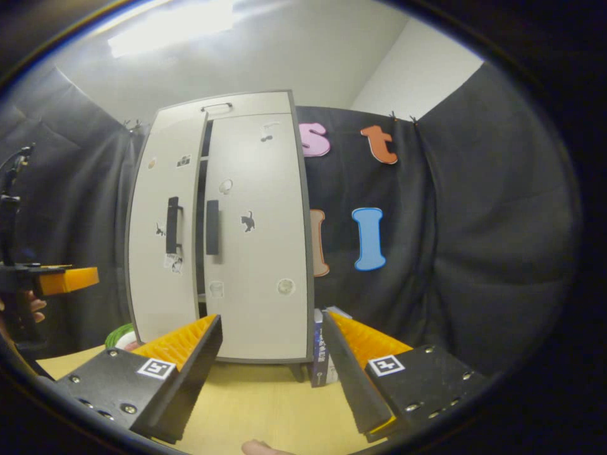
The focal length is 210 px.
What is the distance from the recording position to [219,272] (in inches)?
16.23

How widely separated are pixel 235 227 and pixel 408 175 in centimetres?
90.6

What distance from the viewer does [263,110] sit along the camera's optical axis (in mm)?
555

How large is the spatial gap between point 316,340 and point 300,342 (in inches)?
1.67

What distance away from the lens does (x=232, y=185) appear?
0.46 meters

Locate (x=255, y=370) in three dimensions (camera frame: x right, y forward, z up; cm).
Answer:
(-13.9, 52.3, -56.4)

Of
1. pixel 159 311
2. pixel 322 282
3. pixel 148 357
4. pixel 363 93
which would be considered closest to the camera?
pixel 148 357

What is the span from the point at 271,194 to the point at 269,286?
243mm

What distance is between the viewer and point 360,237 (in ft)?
2.83

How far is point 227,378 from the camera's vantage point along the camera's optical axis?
1.488 feet

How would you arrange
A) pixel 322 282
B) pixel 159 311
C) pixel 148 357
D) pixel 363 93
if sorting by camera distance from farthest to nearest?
pixel 363 93 > pixel 322 282 > pixel 159 311 > pixel 148 357

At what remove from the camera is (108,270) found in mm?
563

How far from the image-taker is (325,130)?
90.8cm

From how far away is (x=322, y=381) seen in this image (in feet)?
1.39

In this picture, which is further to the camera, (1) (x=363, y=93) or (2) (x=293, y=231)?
(1) (x=363, y=93)

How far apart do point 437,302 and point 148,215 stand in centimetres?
133.6

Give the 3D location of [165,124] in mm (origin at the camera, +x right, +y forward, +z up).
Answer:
(-463, 502, 423)

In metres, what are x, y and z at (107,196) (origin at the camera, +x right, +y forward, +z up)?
(-0.876, 0.584, 0.176)

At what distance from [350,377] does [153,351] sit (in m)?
0.11

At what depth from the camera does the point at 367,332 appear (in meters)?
0.11

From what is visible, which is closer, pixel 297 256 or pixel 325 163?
pixel 297 256

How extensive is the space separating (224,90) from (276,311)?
6.987 ft
